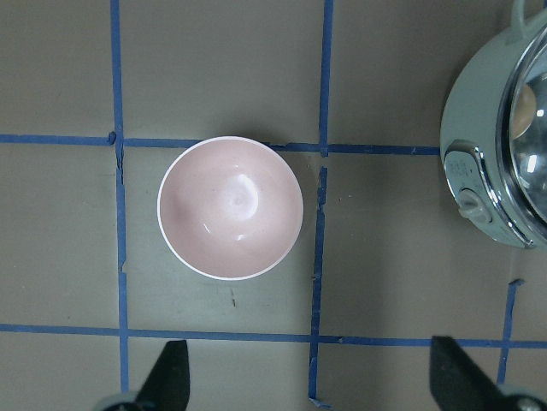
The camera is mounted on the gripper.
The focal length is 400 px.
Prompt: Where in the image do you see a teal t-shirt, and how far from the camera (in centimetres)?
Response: Not in view

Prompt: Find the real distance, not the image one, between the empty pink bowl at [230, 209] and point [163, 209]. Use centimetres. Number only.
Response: 8.4

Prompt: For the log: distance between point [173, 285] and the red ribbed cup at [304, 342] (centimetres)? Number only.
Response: Can't see any red ribbed cup

